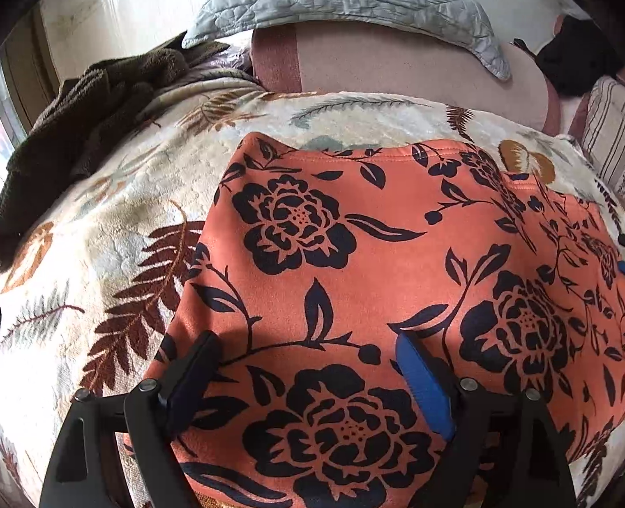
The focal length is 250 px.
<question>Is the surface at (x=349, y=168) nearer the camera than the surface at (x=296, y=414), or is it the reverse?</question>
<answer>the surface at (x=296, y=414)</answer>
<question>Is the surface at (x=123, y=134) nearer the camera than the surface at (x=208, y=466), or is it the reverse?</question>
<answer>the surface at (x=208, y=466)</answer>
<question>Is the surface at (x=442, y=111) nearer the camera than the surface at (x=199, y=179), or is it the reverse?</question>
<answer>the surface at (x=199, y=179)</answer>
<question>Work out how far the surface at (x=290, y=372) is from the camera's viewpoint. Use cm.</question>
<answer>approx. 11.1 cm</answer>
